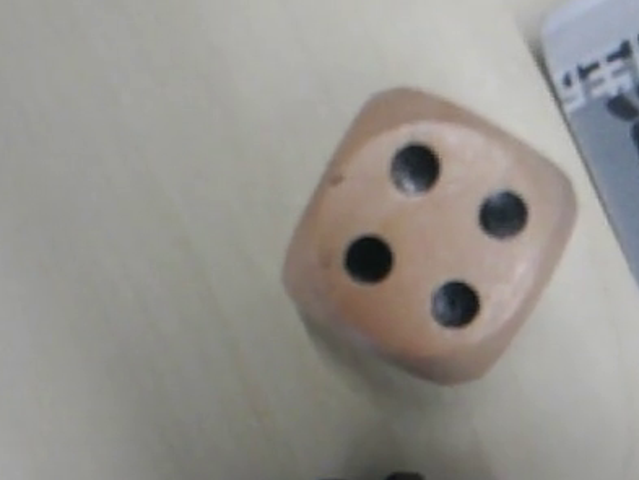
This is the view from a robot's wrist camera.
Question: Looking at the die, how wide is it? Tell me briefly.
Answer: Maybe 2.9 cm.

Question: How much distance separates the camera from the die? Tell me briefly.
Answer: 9.2 cm from the camera.

